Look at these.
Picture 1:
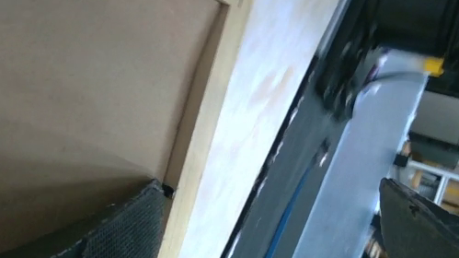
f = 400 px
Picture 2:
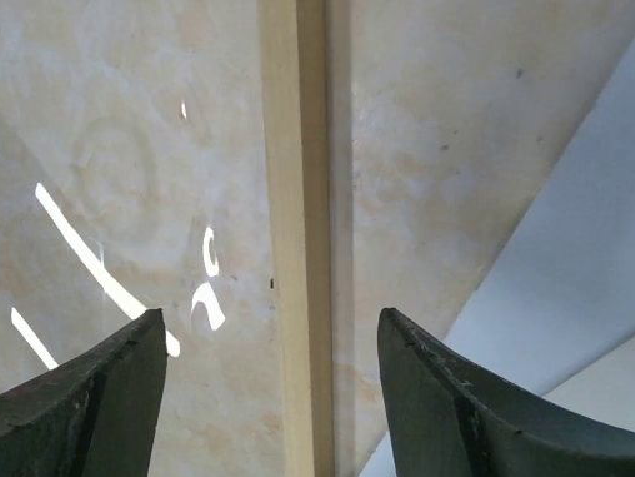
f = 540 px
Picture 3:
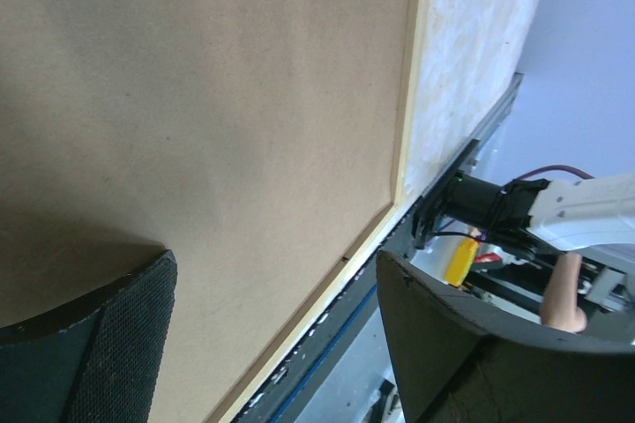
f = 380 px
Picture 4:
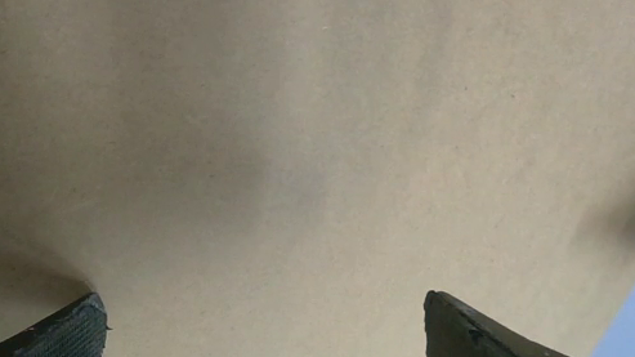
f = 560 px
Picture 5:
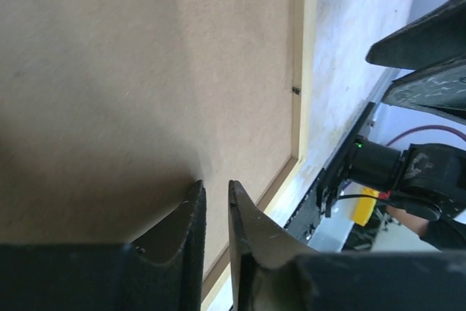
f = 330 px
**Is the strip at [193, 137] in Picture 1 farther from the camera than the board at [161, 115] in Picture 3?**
Yep

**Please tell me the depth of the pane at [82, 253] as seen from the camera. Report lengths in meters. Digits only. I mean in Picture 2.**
0.302

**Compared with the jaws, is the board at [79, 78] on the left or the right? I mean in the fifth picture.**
left

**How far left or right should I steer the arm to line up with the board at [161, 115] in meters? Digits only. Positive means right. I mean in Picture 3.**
-0.040

